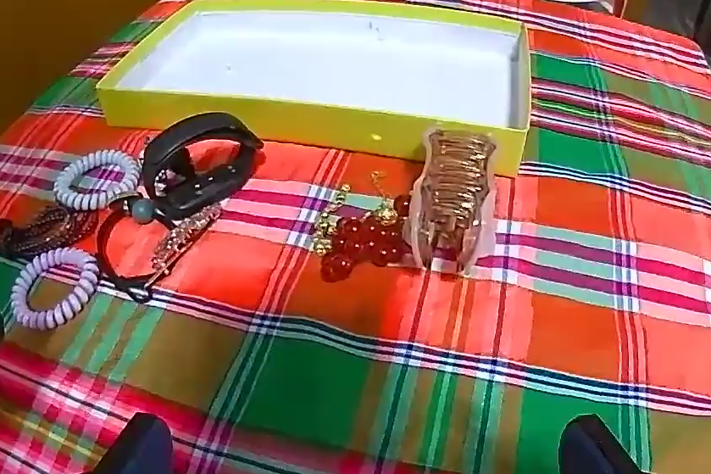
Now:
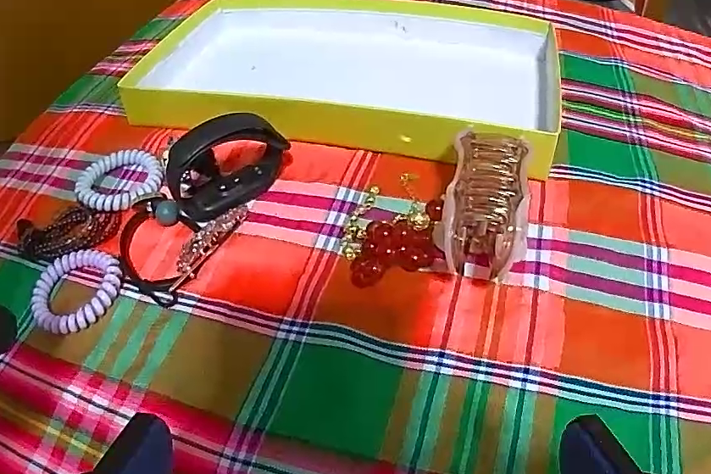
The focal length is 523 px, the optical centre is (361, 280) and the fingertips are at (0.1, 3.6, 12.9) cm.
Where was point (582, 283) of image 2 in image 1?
[551, 277]
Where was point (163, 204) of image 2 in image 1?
[139, 203]
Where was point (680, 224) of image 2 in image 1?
[649, 218]
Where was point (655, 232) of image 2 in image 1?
[624, 227]
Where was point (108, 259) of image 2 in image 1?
[85, 256]
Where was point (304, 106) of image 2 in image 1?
[278, 106]
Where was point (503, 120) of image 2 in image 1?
[473, 118]
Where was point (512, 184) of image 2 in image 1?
[478, 179]
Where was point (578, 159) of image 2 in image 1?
[548, 156]
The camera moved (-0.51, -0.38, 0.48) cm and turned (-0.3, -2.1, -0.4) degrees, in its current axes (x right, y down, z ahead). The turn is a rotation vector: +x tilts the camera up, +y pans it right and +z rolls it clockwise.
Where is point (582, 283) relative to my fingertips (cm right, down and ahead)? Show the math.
In image 1: (551, 277)
Lens distortion: too large to triangulate
Depth by eye ≈ 23.3 cm
Right of the camera ≈ 10.5 cm
Down from the camera ≈ 0.2 cm
Offset = (right, down, depth) − fingertips = (10.5, 0.2, 23.3) − (0.1, 3.6, 12.9) = (10.4, -3.4, 10.4) cm
Between the fingers? no
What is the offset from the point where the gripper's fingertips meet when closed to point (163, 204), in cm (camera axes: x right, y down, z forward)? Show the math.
In image 1: (139, 203)
Lens distortion: too large to triangulate
Depth by eye ≈ 26.0 cm
Right of the camera ≈ -10.4 cm
Down from the camera ≈ -4.0 cm
Offset = (right, down, depth) − fingertips = (-10.4, -4.0, 26.0) − (0.1, 3.6, 12.9) = (-10.5, -7.6, 13.1) cm
Between the fingers? no
